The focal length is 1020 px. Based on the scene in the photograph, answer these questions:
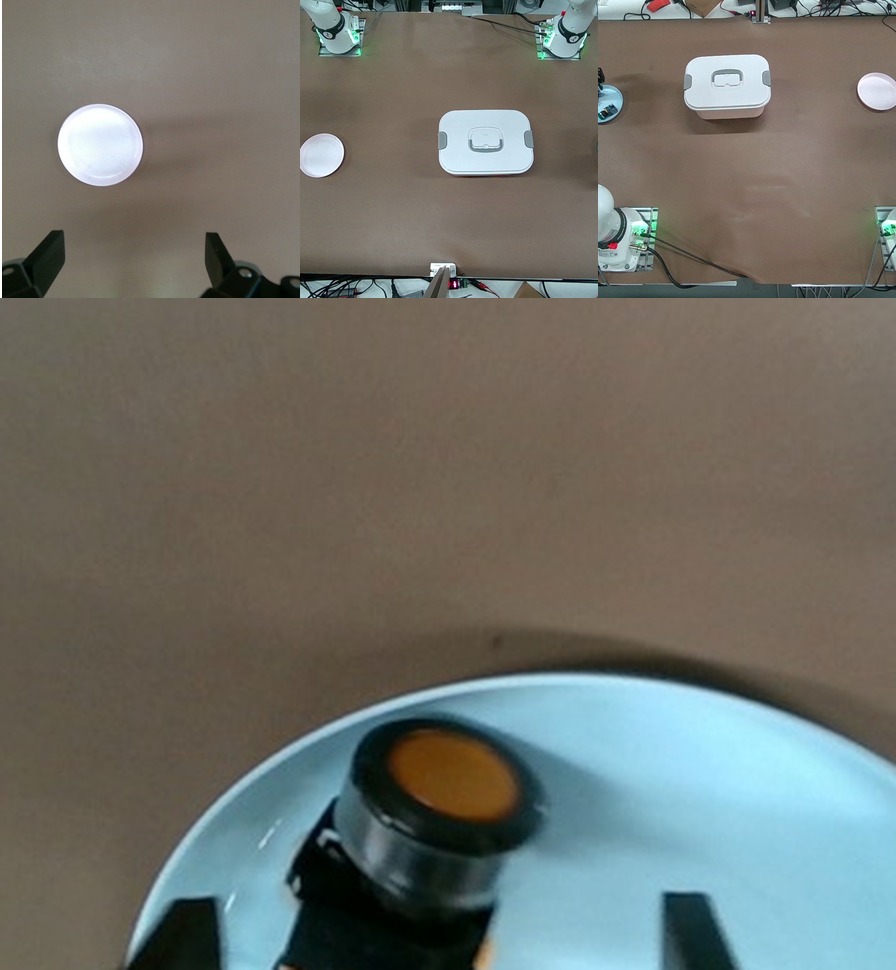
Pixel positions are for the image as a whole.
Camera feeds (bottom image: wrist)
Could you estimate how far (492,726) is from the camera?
189 mm

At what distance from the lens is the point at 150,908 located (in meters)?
0.20

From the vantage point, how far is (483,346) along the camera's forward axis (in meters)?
0.17

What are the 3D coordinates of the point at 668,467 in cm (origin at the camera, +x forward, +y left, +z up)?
(16.9, -3.7, 2.9)

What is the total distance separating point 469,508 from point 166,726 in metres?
0.08

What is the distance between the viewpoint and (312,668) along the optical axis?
0.20 meters

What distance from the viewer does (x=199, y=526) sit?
0.19 meters

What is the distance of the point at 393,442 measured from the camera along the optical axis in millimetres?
176

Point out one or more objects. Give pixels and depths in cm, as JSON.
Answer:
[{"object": "switch", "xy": [403, 924], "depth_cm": 18.0}, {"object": "blue plate", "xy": [839, 908], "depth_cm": 19.3}]

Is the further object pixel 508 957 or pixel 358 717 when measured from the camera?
pixel 508 957

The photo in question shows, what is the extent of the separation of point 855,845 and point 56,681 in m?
0.16

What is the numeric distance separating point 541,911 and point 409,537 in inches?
3.16

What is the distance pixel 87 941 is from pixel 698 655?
0.483 feet

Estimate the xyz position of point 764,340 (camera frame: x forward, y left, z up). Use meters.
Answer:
(0.159, -0.052, 0.048)

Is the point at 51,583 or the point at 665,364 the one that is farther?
the point at 51,583

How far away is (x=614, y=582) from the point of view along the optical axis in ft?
0.59

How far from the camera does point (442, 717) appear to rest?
0.608 ft

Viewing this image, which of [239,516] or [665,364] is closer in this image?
[665,364]
